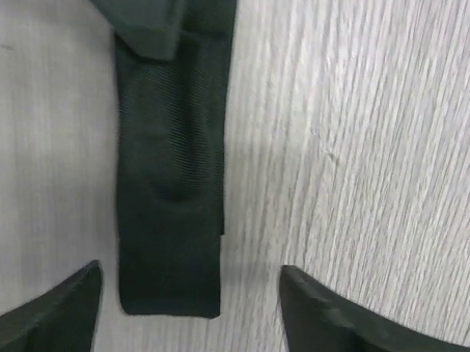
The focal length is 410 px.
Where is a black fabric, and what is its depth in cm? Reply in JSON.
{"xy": [171, 157], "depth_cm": 14.7}
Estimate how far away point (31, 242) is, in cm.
16.1
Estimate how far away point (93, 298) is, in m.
0.135
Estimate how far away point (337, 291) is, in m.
0.171
